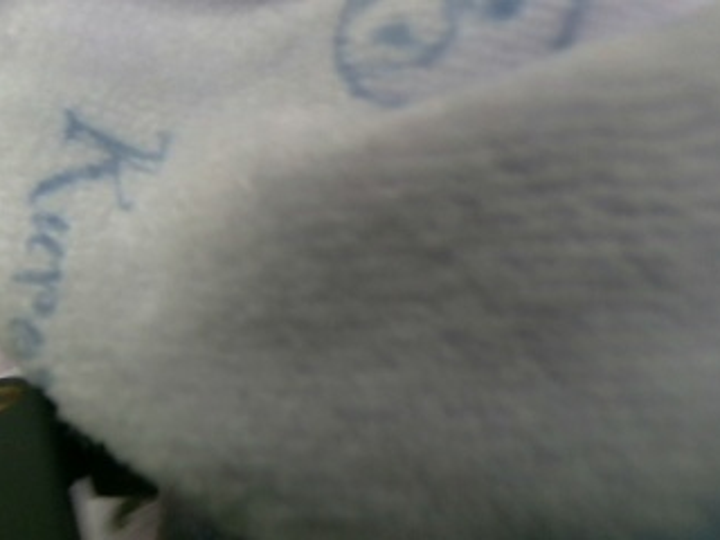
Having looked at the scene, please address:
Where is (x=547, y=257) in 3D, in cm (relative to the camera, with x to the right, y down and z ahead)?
(2.5, -0.2, 6.5)

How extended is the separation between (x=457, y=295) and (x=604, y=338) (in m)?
0.019

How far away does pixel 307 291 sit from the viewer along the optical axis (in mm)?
70

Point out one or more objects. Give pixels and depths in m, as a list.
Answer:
- fluffy towel [473, 295]: 0.067 m

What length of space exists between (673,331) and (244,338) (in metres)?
0.057

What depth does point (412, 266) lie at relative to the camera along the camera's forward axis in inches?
2.69

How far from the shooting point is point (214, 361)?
0.236 ft

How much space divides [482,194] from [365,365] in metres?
0.029

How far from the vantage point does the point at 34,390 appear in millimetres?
82

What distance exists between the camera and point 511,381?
0.211 ft

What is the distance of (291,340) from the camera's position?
7.0cm

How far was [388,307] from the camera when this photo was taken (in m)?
0.069

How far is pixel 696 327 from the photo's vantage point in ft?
0.196

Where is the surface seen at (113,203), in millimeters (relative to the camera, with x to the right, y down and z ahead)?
(-42, -11, 83)
